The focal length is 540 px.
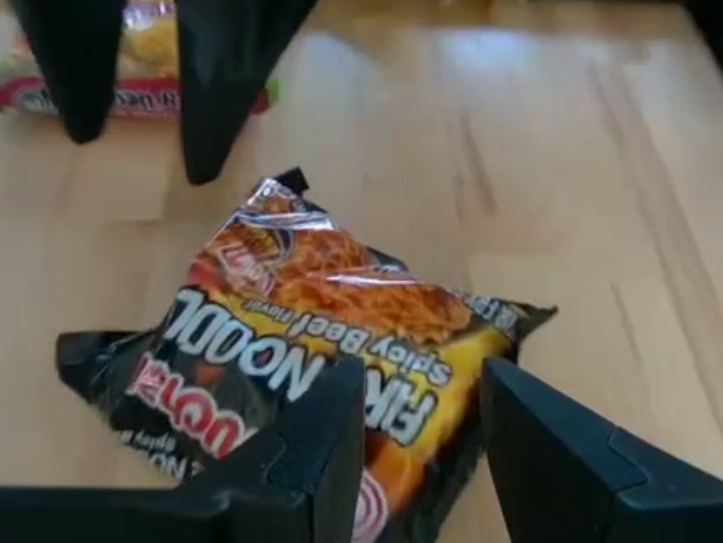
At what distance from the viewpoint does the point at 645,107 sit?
31.8cm

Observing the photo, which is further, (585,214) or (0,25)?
(0,25)

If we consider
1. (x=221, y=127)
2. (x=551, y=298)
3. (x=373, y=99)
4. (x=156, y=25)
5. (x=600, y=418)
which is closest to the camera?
(x=600, y=418)

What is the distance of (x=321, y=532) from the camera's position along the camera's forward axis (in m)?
0.06

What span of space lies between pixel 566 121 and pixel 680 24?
0.14 metres

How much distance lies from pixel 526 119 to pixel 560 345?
0.14 meters

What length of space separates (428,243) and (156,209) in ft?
0.42

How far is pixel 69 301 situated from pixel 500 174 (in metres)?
0.21

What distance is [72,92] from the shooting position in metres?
0.17

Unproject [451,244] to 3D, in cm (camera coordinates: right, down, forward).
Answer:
(4.2, -1.2, 25.4)

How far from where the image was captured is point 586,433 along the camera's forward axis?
0.233ft

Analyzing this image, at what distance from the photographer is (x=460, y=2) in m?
0.36

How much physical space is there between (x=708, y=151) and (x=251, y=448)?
0.33 metres

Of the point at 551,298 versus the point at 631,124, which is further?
the point at 631,124

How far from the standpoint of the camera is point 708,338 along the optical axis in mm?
237

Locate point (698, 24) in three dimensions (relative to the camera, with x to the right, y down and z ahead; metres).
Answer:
(0.231, -0.169, 0.366)

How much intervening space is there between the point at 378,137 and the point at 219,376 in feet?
0.54

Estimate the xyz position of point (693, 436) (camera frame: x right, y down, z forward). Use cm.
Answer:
(13.4, 6.7, 21.3)

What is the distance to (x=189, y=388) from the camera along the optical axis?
171 millimetres

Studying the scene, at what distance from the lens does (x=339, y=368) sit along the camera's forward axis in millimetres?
100

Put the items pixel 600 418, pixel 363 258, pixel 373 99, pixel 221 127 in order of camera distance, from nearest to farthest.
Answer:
pixel 600 418
pixel 221 127
pixel 363 258
pixel 373 99

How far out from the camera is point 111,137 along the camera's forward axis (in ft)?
0.90

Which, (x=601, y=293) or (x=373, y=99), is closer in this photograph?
(x=601, y=293)
